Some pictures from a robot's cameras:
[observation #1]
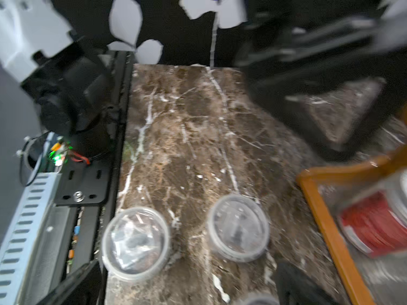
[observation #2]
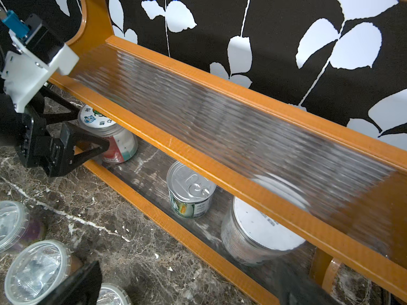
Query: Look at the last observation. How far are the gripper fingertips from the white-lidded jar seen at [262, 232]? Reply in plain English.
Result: Distance from the fingertips to the white-lidded jar seen at [262, 232]: 13 centimeters.
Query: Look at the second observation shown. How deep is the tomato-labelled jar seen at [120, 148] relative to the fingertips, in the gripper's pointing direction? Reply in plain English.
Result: The forward distance from the fingertips along the gripper's axis to the tomato-labelled jar seen at [120, 148] is 25 centimeters.
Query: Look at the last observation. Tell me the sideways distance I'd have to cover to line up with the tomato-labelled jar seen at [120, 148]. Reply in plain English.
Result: The left/right displacement of the tomato-labelled jar seen at [120, 148] relative to the tool tip is 12 centimeters to the left.
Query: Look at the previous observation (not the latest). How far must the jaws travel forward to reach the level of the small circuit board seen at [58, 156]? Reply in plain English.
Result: Only counting the approach direction, the small circuit board seen at [58, 156] is forward of the fingertip plane by 21 centimeters.
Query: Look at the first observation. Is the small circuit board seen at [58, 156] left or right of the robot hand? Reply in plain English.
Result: With respect to the fingers, the small circuit board seen at [58, 156] is located on the left.
